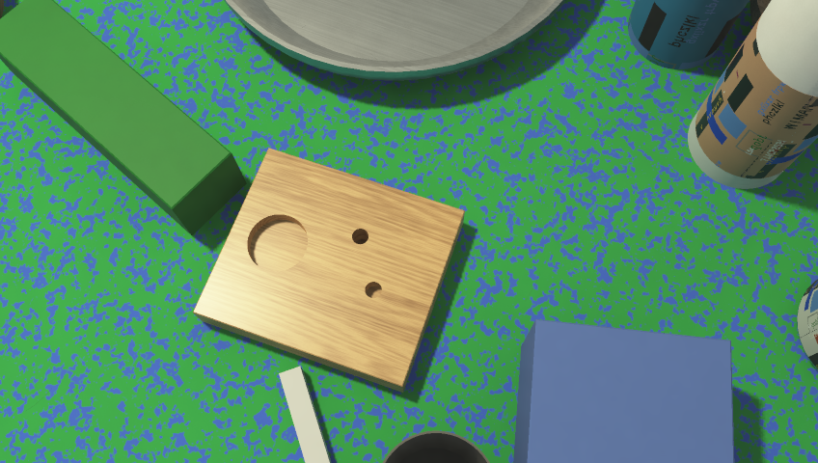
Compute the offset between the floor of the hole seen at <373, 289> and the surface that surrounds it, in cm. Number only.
0.9
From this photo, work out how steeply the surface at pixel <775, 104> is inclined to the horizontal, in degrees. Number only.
90
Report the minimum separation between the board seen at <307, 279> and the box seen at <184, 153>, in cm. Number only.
1.0
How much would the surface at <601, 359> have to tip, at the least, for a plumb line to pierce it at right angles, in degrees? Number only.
0
